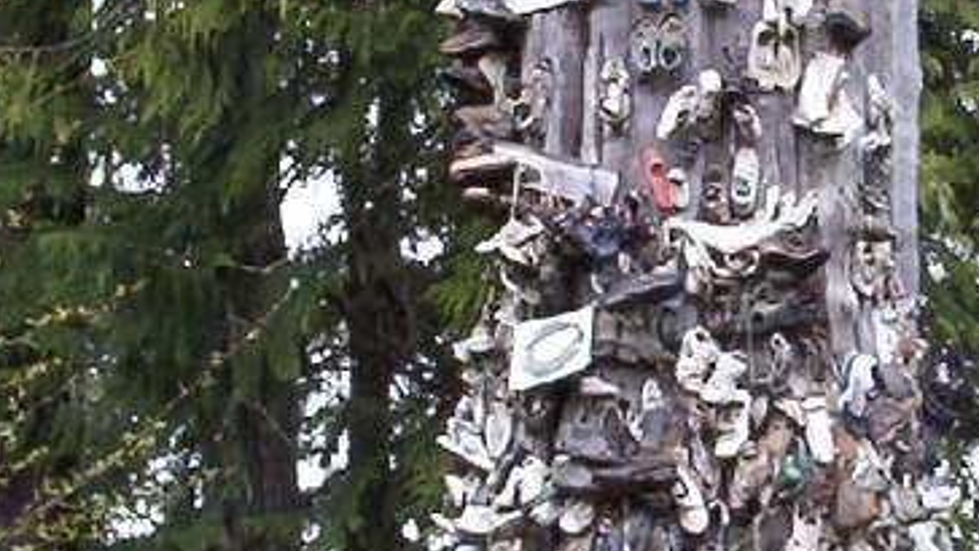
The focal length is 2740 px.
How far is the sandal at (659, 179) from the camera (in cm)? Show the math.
Endpoints: (655, 150), (668, 218)
Real size ~ 16.7 cm
Size in pixels = sqrt((668 - 655)**2 + (218 - 150)**2) = 69 px
Depth = focal length * real size / size in pixels = 2740 * 16.7 / 69 = 663.2 cm
